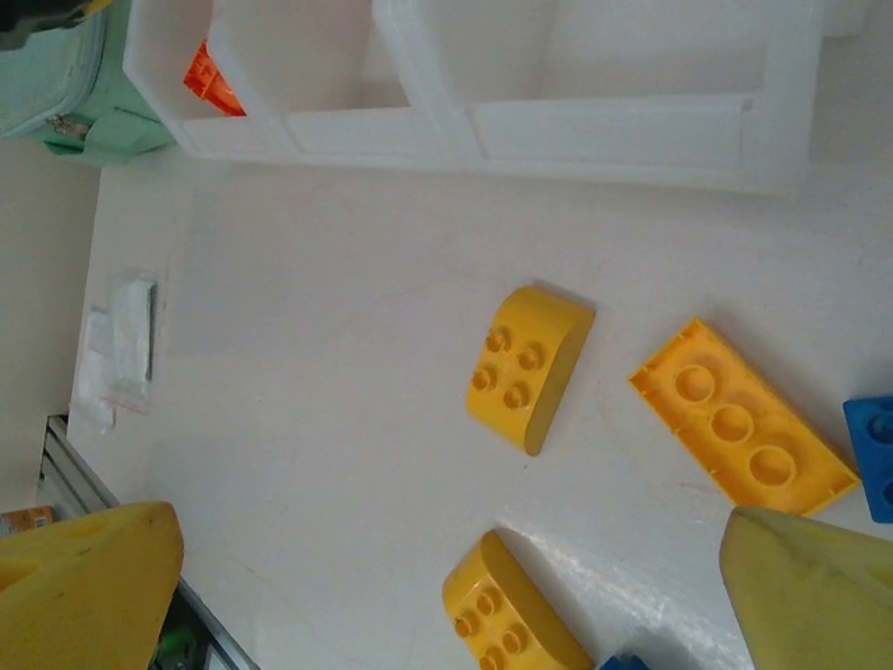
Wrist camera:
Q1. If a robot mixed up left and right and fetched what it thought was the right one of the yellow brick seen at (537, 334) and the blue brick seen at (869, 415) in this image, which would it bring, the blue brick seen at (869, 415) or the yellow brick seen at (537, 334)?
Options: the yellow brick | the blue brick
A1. the yellow brick

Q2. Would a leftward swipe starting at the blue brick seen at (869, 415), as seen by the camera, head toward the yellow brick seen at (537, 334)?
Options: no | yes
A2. yes

